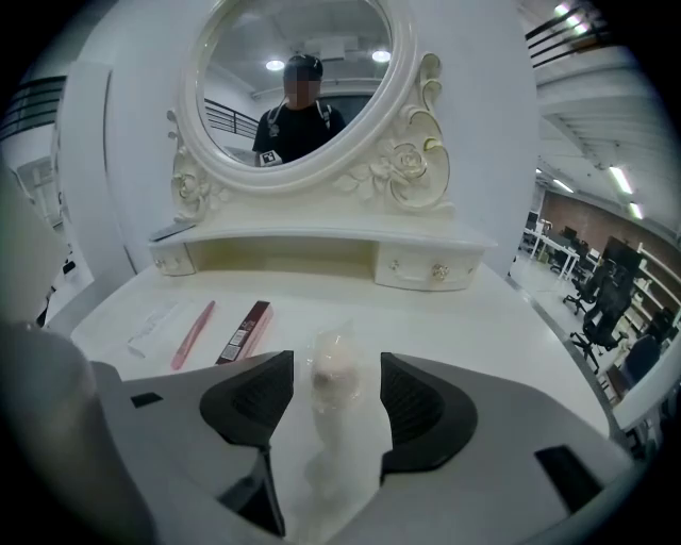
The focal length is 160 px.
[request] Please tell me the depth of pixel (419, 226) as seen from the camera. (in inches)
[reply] 9.3
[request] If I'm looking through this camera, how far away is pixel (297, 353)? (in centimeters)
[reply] 15.2
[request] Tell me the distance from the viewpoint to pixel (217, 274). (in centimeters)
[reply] 29.0
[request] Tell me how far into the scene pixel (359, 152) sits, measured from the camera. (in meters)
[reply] 0.240
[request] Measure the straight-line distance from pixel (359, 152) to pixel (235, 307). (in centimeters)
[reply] 32.0
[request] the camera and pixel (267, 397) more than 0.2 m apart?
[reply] no
